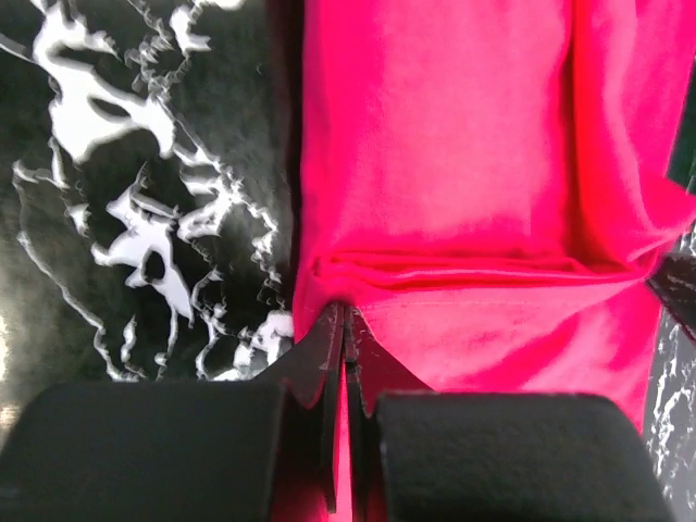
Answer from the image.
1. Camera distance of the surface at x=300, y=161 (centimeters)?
13.6
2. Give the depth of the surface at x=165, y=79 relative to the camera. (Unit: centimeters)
11.2
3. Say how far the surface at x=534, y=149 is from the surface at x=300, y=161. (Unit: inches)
3.8
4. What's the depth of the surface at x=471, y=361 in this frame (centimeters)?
18.7
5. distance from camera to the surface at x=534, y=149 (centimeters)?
16.8
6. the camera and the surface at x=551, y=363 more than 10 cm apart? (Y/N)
Y
